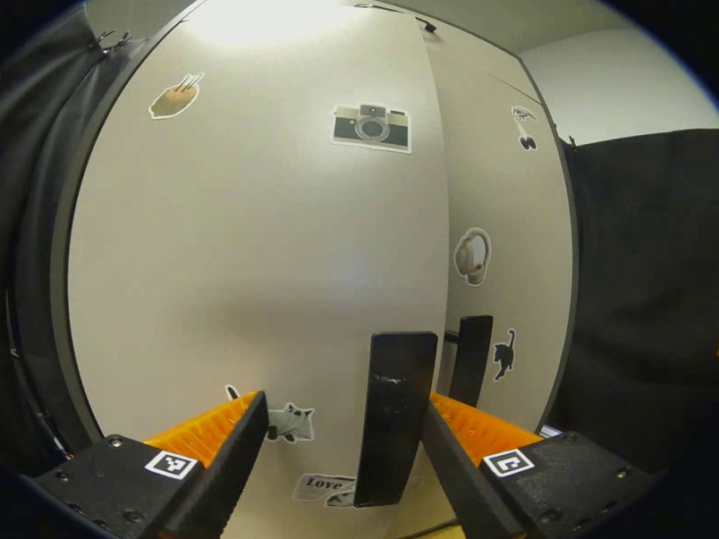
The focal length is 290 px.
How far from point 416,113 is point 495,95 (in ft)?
0.699

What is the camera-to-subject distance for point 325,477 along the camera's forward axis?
0.482ft

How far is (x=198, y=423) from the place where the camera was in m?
0.095

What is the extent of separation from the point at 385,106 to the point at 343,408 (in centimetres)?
22.5

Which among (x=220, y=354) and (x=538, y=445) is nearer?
(x=538, y=445)

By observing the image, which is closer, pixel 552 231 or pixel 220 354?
pixel 220 354

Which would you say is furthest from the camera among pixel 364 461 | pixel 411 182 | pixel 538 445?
pixel 411 182

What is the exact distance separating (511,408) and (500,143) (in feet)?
1.095

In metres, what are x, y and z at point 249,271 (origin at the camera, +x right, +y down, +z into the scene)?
(-0.059, 0.001, 0.147)

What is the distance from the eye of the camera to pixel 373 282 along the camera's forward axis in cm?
15.9

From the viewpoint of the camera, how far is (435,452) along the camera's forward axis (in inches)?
4.01

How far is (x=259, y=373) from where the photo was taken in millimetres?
144

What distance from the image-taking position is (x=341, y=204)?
0.519ft

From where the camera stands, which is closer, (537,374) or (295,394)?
(295,394)

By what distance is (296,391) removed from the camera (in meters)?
0.147

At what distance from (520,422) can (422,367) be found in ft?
0.842

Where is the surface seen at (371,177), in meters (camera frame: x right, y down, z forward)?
(0.008, -0.062, 0.163)

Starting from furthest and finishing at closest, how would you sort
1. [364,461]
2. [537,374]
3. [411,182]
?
[537,374], [411,182], [364,461]

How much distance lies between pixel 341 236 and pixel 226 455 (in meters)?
0.133

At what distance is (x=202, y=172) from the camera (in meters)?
0.144

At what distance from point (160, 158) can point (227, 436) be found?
18.5 cm

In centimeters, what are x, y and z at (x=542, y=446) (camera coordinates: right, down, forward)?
(6.6, 7.0, 6.6)

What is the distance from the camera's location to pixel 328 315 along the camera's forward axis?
153 mm
